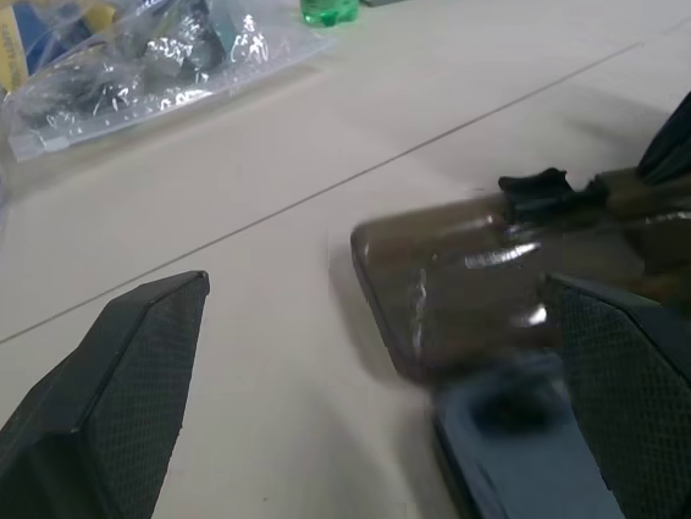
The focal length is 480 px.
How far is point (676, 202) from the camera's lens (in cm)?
21.8

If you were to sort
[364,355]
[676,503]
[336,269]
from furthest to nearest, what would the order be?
[336,269], [364,355], [676,503]

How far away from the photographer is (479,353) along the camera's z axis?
0.550ft

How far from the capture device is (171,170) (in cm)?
28.8

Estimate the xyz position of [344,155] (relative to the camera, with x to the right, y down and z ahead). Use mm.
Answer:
(-1, -62, 286)

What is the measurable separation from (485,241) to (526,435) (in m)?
0.089

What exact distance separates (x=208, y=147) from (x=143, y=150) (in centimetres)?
4.3

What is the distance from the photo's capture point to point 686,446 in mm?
63

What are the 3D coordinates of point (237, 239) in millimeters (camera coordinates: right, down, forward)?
(-53, -10, 232)

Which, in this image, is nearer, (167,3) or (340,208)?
(340,208)

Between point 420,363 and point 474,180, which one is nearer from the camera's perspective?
point 420,363

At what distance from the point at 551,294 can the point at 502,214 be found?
129 mm

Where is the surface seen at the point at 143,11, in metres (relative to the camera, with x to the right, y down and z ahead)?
(-0.143, -0.176, 0.329)

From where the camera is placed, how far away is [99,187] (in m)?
0.278

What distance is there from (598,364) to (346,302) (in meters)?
0.121

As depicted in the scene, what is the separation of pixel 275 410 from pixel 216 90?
0.248m

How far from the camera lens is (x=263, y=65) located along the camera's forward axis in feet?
1.159

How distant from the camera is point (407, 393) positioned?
162 millimetres

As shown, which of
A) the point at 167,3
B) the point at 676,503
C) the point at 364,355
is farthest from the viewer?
the point at 167,3

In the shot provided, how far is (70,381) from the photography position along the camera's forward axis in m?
0.061

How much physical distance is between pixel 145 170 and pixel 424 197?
0.170 metres

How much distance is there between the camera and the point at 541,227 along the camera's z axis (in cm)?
21.5
